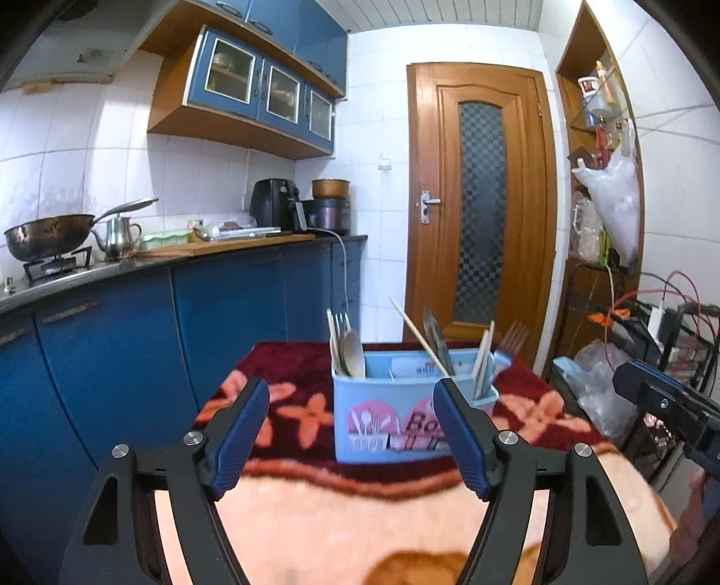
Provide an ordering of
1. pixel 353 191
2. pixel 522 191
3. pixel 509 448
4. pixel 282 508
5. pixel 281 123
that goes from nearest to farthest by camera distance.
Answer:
1. pixel 509 448
2. pixel 282 508
3. pixel 281 123
4. pixel 522 191
5. pixel 353 191

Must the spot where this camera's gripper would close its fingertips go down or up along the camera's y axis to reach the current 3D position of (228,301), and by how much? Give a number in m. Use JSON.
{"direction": "up", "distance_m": 0.054}

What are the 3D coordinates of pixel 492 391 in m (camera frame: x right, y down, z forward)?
(0.168, 0.102, 0.297)

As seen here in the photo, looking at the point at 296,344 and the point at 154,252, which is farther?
the point at 154,252

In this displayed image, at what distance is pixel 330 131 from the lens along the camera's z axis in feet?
4.904

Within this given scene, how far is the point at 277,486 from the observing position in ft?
0.789

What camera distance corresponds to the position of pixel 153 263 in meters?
0.507

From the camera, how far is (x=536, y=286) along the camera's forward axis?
1.318 m

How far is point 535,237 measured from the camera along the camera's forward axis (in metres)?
1.253

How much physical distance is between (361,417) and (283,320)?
0.839 m

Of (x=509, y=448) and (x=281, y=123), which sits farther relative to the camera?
(x=281, y=123)

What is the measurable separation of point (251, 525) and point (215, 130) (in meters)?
1.345

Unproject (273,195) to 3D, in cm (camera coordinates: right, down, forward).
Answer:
(-37.1, -51.8, 116.6)

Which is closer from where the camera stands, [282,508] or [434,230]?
[282,508]

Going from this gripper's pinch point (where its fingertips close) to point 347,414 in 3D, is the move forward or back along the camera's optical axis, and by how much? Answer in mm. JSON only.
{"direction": "forward", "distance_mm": 138}

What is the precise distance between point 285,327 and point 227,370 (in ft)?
1.056

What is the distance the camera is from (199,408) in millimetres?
699

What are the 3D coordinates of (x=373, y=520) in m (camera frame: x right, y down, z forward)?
(0.018, 0.200, 0.206)

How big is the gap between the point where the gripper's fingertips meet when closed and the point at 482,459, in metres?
0.076

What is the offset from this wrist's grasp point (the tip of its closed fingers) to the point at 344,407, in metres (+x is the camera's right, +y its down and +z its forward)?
(-0.009, 0.066, 0.136)

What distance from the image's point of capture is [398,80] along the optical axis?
128.5cm

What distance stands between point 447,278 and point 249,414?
4.933 feet

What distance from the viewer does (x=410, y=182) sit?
56.33 inches

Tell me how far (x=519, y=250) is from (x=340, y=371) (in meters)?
1.422

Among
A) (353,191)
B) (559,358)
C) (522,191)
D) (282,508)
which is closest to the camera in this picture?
(282,508)

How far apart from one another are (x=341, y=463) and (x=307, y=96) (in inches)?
64.93

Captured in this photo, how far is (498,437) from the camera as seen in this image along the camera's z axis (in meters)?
0.069
